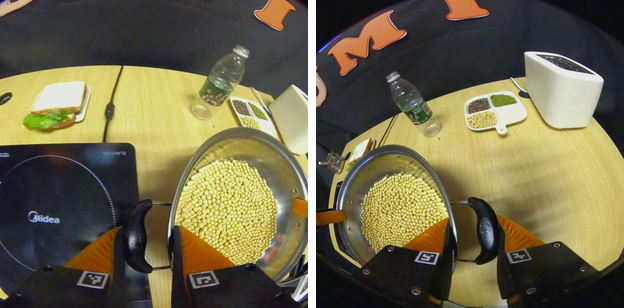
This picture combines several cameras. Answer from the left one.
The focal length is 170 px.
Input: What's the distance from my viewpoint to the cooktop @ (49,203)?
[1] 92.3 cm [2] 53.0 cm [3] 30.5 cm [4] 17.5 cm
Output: 4
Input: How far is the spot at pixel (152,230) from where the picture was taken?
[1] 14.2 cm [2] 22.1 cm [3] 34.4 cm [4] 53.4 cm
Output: 2
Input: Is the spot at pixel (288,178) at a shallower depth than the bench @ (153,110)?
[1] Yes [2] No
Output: 1
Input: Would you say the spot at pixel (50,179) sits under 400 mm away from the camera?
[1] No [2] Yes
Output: 2
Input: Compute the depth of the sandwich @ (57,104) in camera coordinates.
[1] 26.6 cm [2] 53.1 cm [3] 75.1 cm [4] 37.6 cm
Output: 1
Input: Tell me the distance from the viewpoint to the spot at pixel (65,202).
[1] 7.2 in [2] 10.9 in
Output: 1
